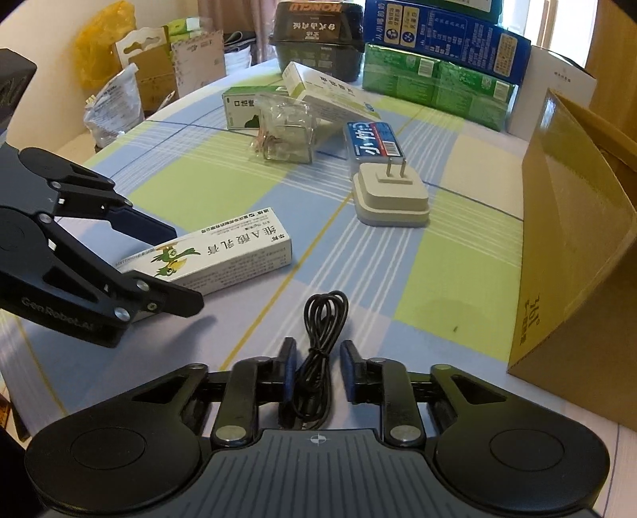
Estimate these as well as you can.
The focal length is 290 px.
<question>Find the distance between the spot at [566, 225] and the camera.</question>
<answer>13.6 cm.</answer>
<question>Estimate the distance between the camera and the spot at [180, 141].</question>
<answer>34.2 cm.</answer>
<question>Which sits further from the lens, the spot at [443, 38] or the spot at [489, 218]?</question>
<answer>The spot at [443, 38].</answer>
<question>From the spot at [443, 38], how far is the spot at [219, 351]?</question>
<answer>51.3 cm.</answer>
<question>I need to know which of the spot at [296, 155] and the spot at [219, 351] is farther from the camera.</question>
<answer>The spot at [296, 155].</answer>
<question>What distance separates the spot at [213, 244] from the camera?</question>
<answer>18.6 cm.</answer>
